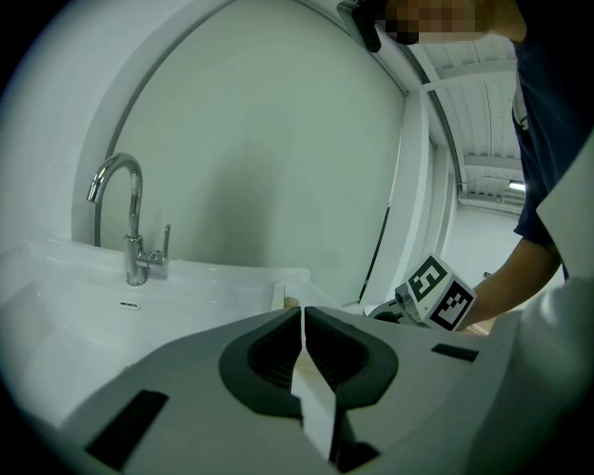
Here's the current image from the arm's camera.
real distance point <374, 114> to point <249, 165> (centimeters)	92.3
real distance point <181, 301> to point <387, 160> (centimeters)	130.4
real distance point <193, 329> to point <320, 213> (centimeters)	63.4
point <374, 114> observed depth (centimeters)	71.7
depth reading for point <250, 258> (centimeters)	55.6
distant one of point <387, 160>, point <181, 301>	point <387, 160>
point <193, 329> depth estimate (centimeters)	25.4
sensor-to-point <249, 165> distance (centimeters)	47.6
